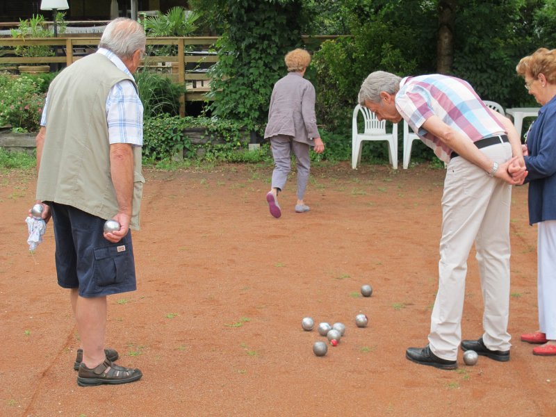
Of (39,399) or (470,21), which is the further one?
(470,21)

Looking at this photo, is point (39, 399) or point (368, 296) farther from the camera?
point (368, 296)

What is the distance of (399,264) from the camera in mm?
6383

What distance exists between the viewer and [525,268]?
6.27 m

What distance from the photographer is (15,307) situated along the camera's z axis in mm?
5258

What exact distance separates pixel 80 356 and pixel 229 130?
342 inches

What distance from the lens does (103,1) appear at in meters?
23.8

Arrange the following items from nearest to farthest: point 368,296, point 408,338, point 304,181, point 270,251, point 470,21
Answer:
point 408,338 → point 368,296 → point 270,251 → point 304,181 → point 470,21

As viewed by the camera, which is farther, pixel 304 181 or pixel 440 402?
pixel 304 181

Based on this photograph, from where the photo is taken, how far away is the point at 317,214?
8.51 m

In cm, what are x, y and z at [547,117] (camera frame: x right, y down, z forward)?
(161, -55, 424)

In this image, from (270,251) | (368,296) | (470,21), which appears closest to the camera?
(368,296)

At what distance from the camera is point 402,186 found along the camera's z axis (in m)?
10.4

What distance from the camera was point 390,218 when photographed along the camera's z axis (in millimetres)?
8258

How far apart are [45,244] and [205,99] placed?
22.2ft

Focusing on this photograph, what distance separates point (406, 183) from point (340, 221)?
9.39 ft

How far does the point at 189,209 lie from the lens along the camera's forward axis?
8836 mm

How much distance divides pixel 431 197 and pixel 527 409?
6.09m

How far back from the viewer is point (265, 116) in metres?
12.7

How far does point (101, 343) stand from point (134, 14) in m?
16.0

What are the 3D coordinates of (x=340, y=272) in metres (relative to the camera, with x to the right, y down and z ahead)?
(0.54, 0.56, 6.14)

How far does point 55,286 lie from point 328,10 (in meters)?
11.0

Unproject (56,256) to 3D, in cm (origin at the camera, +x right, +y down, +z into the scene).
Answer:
(-123, 27, 395)
